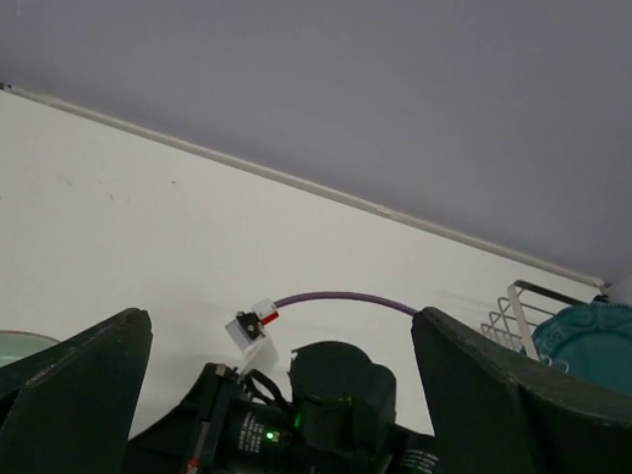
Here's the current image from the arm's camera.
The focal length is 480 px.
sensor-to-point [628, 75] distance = 0.68 m.
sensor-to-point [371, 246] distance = 0.74 m.
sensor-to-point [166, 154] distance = 0.68 m.
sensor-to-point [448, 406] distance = 0.12 m.
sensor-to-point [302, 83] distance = 0.67 m.
